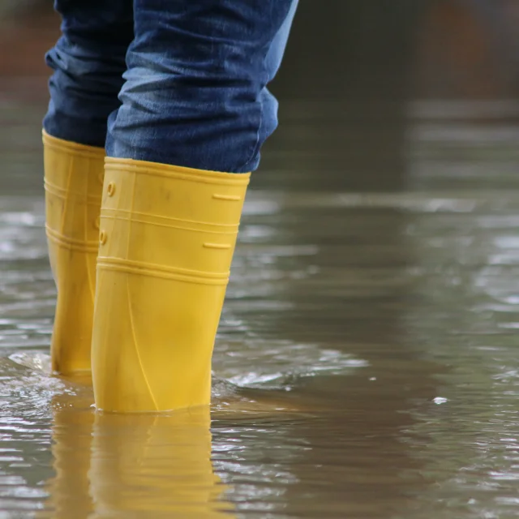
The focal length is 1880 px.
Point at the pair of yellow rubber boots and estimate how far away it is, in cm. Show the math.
Position in the image: (138, 273)
Endpoints: (126, 159), (152, 409)
Apparent span = √((152 - 126)² + (409 - 159)²) = 251 px
Actual span ≈ 27.0 cm
Depth = focal length · actual span / apparent span = 1880 · 27.0 / 251 = 202.2 cm
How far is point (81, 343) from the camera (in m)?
2.331
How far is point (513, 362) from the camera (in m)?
2.379
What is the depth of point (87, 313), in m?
2.326
